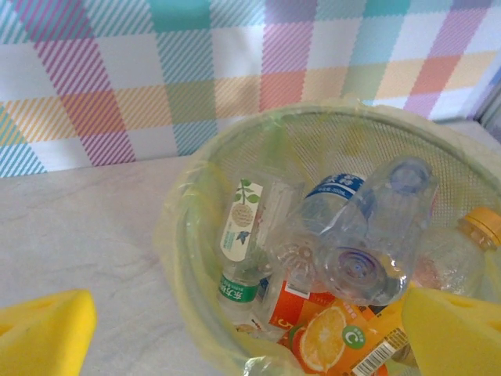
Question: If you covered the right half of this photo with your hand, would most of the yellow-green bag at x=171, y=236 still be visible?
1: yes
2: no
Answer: 1: yes

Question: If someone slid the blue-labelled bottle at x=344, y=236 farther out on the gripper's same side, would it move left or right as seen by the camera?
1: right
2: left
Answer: 1: right

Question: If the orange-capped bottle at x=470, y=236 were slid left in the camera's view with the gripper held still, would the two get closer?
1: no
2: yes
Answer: 2: yes

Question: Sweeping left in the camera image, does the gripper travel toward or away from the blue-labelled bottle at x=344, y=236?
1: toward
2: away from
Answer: 2: away from

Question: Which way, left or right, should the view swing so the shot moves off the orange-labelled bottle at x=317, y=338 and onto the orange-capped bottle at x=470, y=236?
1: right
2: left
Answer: 1: right

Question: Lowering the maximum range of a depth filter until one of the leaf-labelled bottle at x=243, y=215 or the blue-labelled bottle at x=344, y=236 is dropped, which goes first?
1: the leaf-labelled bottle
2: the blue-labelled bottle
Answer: 1: the leaf-labelled bottle

